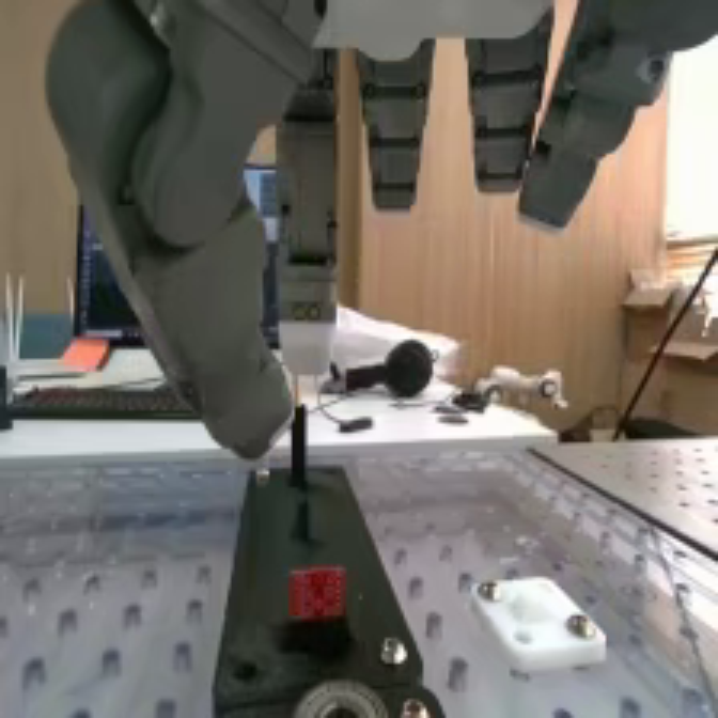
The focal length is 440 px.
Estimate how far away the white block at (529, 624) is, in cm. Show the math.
Physical size ≈ 4.1 cm
Endpoints: (484, 629), (589, 619)
Apparent size = √((589 − 484)² + (629 − 619)²) = 105 px
Depth = focal length × physical size ÷ apparent size = 440 × 4.1 ÷ 105 = 17.2 cm
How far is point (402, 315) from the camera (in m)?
2.671
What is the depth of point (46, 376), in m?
1.159
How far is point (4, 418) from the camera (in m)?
0.704
